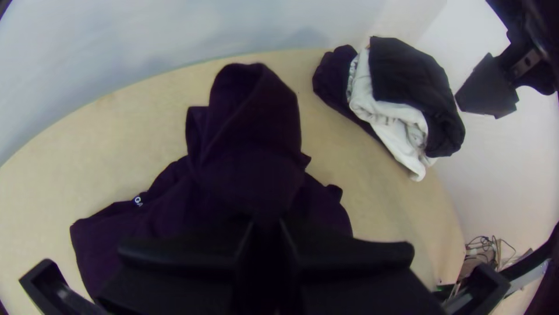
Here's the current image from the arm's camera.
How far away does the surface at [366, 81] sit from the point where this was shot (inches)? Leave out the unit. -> 11.9
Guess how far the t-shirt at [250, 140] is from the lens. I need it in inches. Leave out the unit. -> 4.5
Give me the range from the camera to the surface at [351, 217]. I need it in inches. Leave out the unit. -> 10.9
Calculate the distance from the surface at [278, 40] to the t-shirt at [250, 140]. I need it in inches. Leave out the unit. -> 18.0
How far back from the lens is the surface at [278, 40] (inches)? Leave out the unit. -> 17.9
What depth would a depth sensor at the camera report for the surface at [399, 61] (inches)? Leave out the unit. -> 10.4
